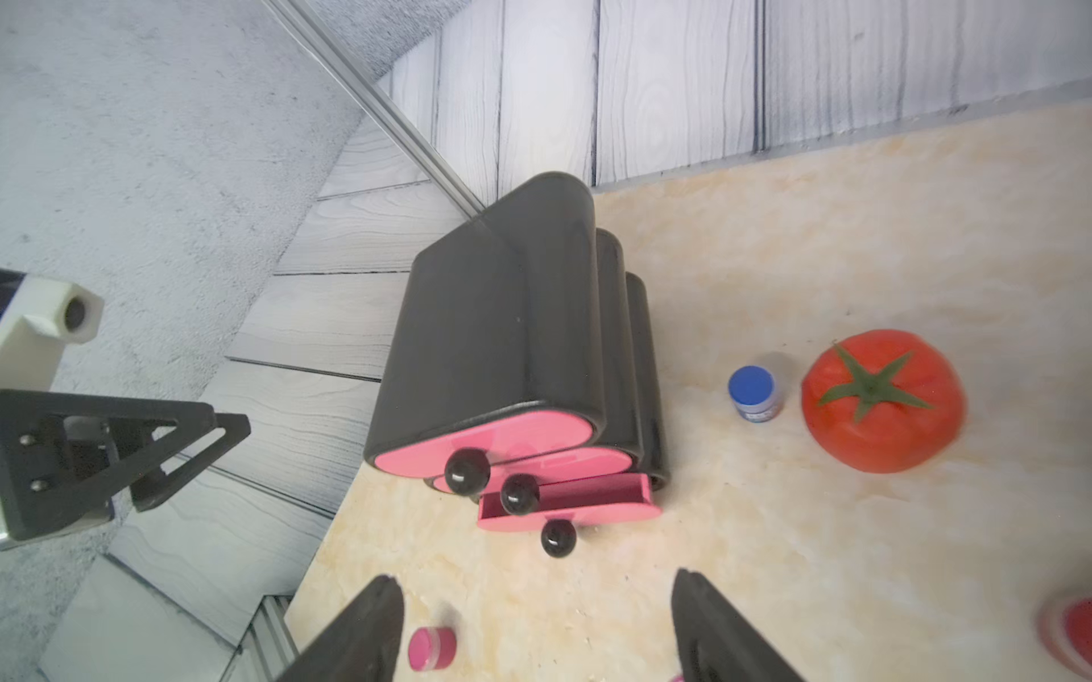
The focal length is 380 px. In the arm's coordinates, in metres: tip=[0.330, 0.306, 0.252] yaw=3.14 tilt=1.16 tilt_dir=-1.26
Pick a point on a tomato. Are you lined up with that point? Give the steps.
Tomato: pixel (883, 400)
Where the gripper would land if lowered straight down: (742, 619)
Error right in the picture: about 0.111 m
Error up in the picture: about 0.093 m
Picture right, in the arm's axes = (cos(yaw), sin(yaw)) = (cos(3.14), sin(3.14)) = (-1.000, 0.002)
Picture up, in the arm's axes = (-sin(yaw), cos(yaw)) = (-0.002, -1.000)
Move = error right * picture right + error up * picture up = 0.111 * (-1.000, 0.002) + 0.093 * (-0.002, -1.000) = (-0.111, -0.093) m
Target = tip + move = (0.330, 0.306) + (-0.111, -0.093) = (0.219, 0.213) m
Length of the move = sqrt((-0.111)^2 + (-0.093)^2) = 0.145 m
Lined up (within 0.02 m)? 0.145 >= 0.02, so no
